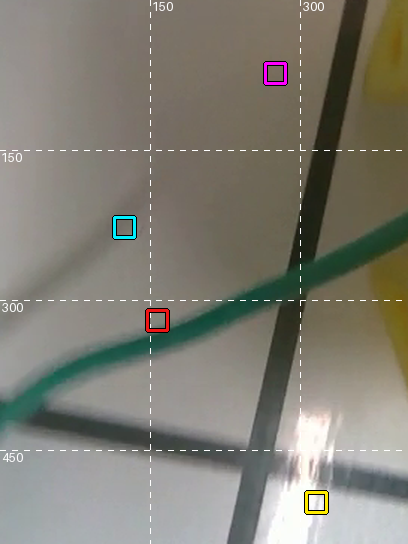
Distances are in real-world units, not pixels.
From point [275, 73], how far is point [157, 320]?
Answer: 4.2cm
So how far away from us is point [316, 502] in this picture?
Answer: 9.4cm
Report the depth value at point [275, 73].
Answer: 9.0cm
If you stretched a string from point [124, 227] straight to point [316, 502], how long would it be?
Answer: 5.0cm
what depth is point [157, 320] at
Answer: 8.7cm
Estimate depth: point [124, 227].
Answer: 8.5cm
